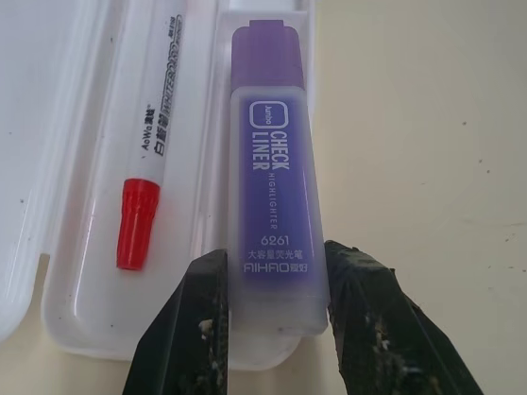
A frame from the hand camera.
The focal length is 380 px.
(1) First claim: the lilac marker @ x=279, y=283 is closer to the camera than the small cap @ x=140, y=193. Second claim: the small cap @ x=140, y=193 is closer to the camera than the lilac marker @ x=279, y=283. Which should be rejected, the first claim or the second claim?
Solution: The second claim
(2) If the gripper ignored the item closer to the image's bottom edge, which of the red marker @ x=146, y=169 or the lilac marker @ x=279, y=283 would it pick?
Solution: The red marker
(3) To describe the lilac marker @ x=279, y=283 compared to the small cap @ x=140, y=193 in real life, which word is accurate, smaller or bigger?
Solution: Bigger
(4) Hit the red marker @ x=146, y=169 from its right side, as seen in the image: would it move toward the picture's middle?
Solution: No
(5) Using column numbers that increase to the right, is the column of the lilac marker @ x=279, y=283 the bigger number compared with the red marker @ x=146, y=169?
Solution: Yes
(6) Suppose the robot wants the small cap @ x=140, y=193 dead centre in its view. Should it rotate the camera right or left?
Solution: Left
